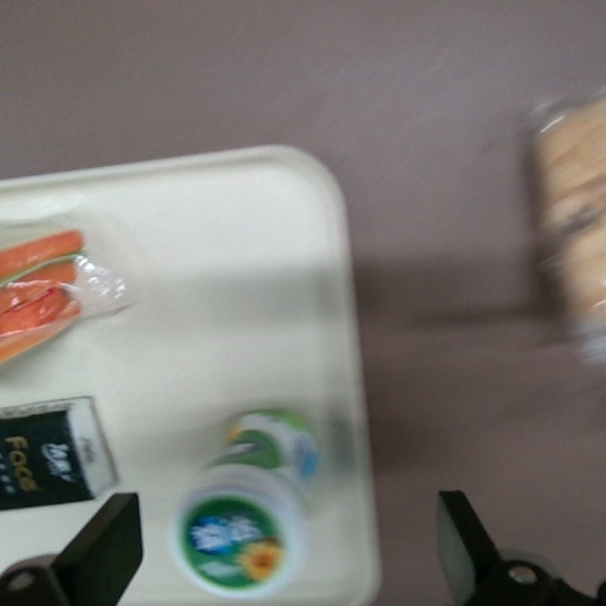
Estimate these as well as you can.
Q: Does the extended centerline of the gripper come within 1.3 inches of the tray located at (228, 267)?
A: Nope.
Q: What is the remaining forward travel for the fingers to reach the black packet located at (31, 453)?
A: 4.4 inches in the pointing direction.
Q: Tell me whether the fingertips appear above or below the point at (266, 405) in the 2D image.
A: The fingertips appear below the point at (266, 405) in the 2D image.
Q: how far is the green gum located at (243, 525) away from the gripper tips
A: approx 1.4 inches
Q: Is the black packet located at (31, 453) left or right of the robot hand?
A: Easy: left.
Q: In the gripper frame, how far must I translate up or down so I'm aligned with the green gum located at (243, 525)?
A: The gripper should go 0.8 inches down.
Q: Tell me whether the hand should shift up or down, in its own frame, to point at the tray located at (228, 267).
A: It's up.
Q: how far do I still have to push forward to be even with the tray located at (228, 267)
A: Roughly 4.8 inches ahead of the tips.
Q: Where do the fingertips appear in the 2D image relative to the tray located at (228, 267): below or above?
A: In the 2D image, the fingertips are below the tray located at (228, 267).
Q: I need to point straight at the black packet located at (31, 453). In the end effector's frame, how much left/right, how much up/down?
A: Move 5.8 inches left and 1.2 inches down.
